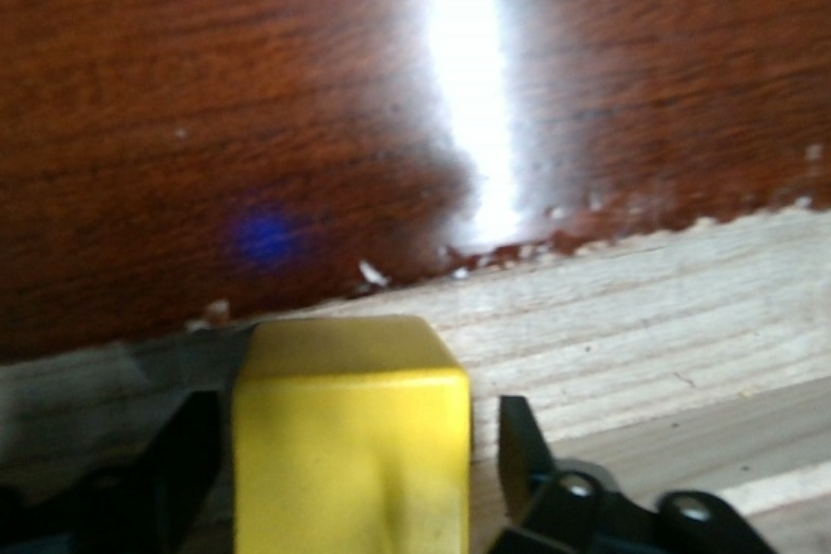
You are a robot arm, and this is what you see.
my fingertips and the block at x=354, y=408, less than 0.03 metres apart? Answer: No
